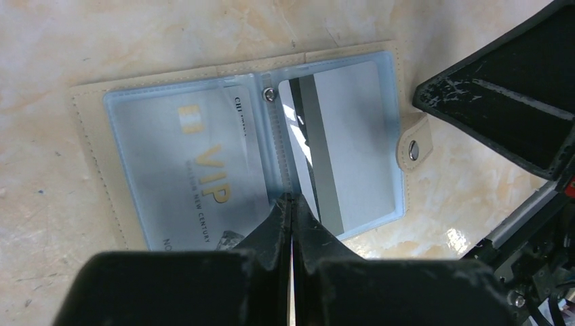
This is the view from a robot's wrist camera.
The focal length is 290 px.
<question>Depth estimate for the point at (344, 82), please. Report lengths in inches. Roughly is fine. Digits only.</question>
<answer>6</answer>
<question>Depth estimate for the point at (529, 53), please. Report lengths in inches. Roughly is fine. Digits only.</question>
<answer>4</answer>
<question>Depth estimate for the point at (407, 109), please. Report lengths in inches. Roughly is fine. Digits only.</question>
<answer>7</answer>
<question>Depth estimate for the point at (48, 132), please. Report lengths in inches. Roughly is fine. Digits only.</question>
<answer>4</answer>
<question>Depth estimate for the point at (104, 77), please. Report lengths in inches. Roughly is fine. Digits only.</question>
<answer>5</answer>
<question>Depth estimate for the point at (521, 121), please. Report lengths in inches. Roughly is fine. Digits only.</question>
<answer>5</answer>
